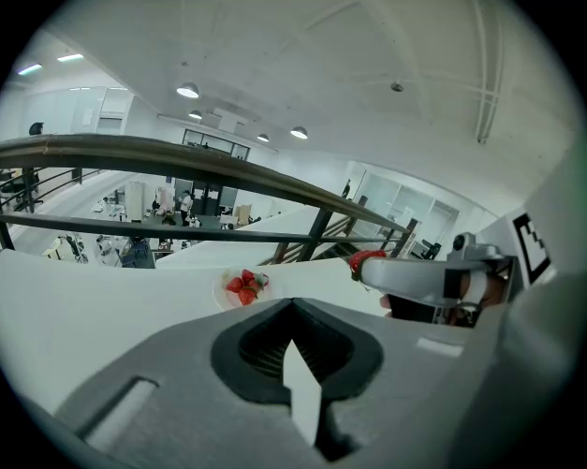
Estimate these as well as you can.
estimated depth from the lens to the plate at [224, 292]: 26.0 cm
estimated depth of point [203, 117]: 398.4 cm
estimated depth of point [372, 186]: 486.9 cm
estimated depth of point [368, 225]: 496.5 cm
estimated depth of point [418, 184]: 350.0 cm
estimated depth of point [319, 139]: 425.3 cm
